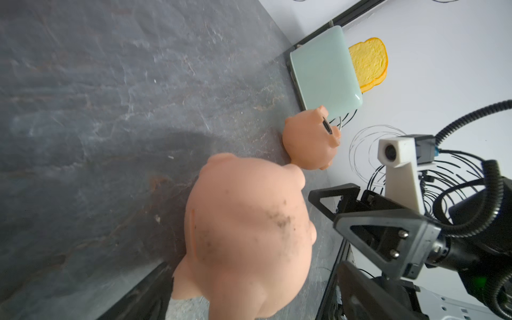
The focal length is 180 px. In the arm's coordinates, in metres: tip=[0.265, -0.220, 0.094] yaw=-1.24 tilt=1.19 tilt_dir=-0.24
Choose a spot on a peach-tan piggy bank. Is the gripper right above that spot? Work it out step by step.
Peach-tan piggy bank: pixel (310, 137)
Where the gripper would land: (238, 262)
Gap right in the picture ≈ 0.203 m
Gap up in the picture ≈ 0.182 m
Picture right, in the arm's axes = (cos(yaw), sin(yaw)) = (cos(-1.24), sin(-1.24)) = (0.325, -0.946)
Picture up, in the arm's axes = (-sin(yaw), cos(yaw)) = (0.946, 0.325)
Move = gap right × picture right + gap up × picture up = 0.203 × (0.325, -0.946) + 0.182 × (0.946, 0.325) = (0.238, -0.133) m
New position = tip + move = (0.265, -0.220) + (0.238, -0.133) = (0.503, -0.353) m
Distance to move = √(0.238² + (-0.133)²) = 0.273 m
Lined up (within 0.02 m)? 0.273 ≥ 0.02, so no
